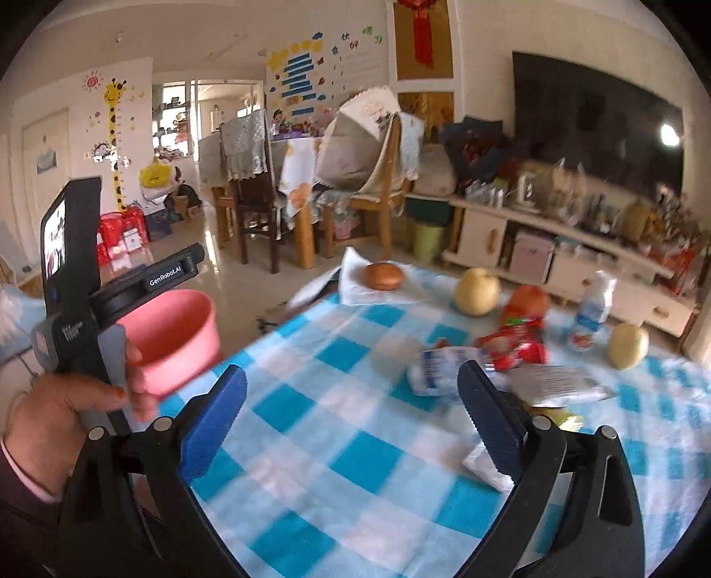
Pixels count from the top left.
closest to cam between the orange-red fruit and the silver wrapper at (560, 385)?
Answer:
silver wrapper
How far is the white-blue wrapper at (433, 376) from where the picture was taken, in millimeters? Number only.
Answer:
285
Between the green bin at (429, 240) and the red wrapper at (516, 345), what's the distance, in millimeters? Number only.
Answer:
1368
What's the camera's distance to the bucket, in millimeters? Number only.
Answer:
429
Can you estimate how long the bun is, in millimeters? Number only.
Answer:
80
